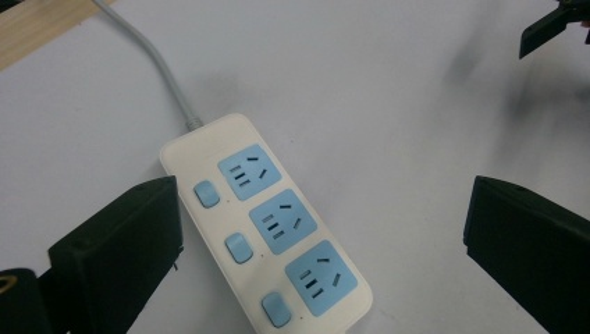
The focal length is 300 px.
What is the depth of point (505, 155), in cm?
27.9
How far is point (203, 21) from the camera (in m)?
0.313
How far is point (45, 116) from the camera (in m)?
0.245
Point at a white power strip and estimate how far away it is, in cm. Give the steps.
Position in the image: (298, 283)
Opposite edges: (215, 260), (311, 206)
Apparent size = √((311 - 215)² + (260 - 206)²) = 110 px
True size ≈ 7.0 cm
Depth = focal length · true size / apparent size = 300 · 7.0 / 110 = 19.1 cm
